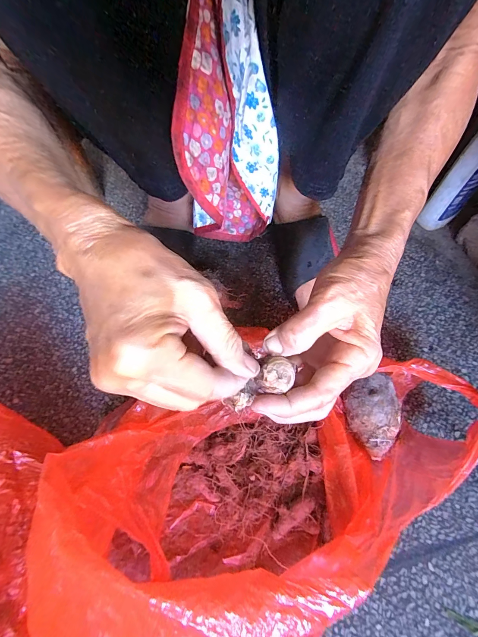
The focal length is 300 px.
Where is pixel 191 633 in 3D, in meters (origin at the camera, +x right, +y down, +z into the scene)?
(-0.022, 0.154, 0.135)

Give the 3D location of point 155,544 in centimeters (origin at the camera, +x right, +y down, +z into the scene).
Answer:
(-6.5, 18.3, 23.2)

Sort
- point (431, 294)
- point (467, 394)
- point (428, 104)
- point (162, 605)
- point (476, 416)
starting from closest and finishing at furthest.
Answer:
point (162, 605) → point (428, 104) → point (467, 394) → point (476, 416) → point (431, 294)

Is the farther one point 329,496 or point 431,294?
point 431,294

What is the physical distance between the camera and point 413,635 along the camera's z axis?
0.755 ft

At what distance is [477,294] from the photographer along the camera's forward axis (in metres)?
0.394

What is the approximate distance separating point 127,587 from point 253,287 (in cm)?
35.7

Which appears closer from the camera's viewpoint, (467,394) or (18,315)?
(467,394)

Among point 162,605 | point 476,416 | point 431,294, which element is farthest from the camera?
point 431,294

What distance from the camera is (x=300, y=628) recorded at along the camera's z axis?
14.2 centimetres

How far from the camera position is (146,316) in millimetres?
143

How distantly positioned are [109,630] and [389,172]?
0.342 m

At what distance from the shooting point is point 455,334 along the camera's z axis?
0.370m

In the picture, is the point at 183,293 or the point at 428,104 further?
the point at 428,104

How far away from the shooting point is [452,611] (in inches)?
9.27

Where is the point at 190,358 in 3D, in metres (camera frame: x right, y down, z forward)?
(-0.023, 0.021, 0.152)

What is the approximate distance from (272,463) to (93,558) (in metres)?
0.178

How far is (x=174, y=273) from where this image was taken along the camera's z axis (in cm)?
16.0

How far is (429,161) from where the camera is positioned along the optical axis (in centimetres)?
22.9

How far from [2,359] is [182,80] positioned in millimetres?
377

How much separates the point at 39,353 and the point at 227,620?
0.367 meters

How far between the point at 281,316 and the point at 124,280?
29.1cm

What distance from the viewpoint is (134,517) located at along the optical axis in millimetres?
229
